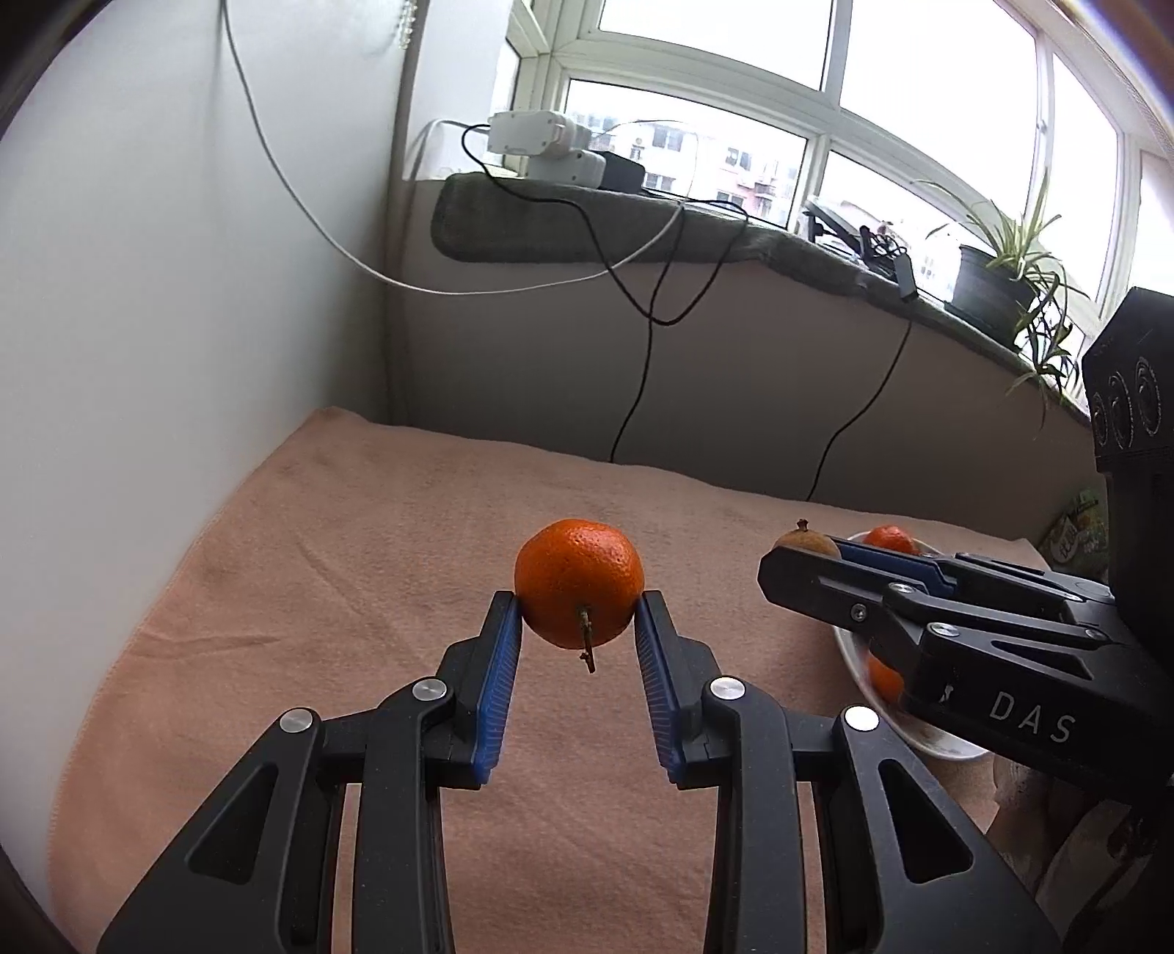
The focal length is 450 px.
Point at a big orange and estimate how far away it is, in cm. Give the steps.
Position in the image: (577, 574)
Edge pixels: (543, 637), (610, 526)
Size in the image = √((610 − 543)² + (637 − 526)²) = 130 px
Actual size ≈ 3.6 cm
Depth = focal length × actual size ÷ size in the image = 450 × 3.6 ÷ 130 = 12.5 cm
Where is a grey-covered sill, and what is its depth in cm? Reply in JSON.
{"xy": [478, 223], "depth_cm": 36.1}
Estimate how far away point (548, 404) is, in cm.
46.5
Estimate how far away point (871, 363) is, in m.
0.40
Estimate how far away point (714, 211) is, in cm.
35.7
